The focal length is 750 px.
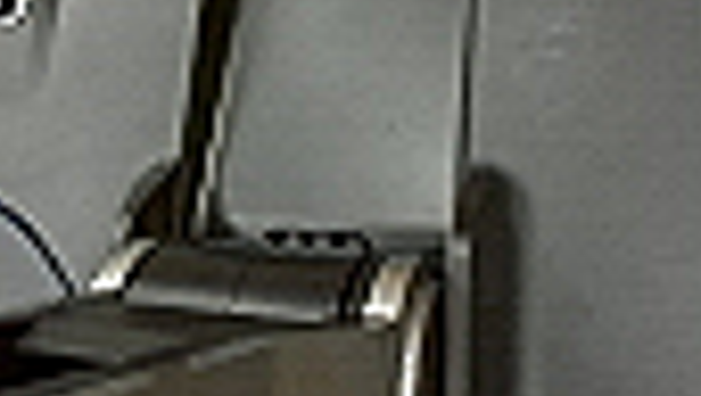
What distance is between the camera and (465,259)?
0.371 metres

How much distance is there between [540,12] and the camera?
42.4 cm

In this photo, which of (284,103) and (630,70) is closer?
(630,70)

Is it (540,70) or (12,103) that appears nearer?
(540,70)

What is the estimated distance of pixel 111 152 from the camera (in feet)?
1.659

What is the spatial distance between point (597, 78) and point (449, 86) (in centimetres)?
9.2

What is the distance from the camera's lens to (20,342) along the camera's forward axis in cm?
26.8

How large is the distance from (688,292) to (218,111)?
0.309m

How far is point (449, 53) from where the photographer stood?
467 millimetres

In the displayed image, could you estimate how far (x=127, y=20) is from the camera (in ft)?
1.703

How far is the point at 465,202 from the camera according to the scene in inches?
16.43

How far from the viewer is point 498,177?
16.30 inches

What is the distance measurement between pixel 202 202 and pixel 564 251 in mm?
233

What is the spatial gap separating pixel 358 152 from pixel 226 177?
3.67 inches

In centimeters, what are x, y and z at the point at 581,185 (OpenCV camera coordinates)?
(12.4, -0.7, 40.3)

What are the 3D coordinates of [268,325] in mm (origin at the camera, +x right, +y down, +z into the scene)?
(-34, 52, 308)

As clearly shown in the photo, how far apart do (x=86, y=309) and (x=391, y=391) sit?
0.445ft

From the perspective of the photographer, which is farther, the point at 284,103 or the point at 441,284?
the point at 284,103

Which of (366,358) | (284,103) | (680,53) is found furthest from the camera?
(284,103)

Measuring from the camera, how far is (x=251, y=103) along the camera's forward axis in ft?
1.658

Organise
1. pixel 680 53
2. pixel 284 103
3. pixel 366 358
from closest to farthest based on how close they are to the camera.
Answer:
pixel 366 358 < pixel 680 53 < pixel 284 103

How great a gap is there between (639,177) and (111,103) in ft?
1.127

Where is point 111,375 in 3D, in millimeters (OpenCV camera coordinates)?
(-65, 48, 205)
